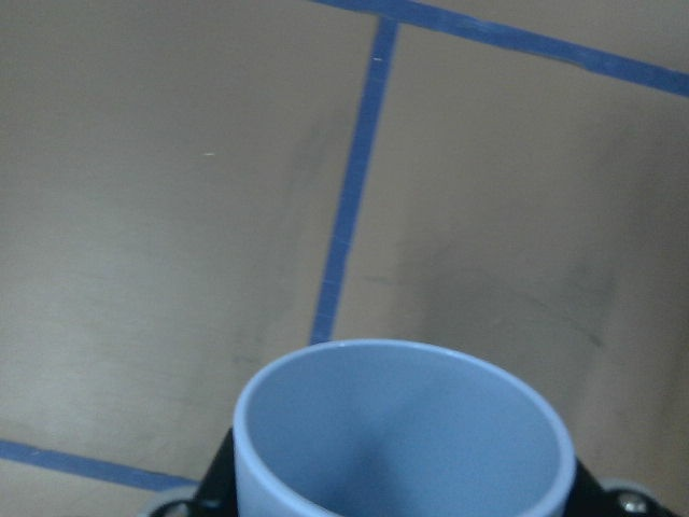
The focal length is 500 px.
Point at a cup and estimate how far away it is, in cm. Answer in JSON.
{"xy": [362, 428], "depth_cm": 15.6}
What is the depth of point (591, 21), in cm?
22.4
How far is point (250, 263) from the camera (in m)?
0.228
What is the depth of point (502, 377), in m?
0.138
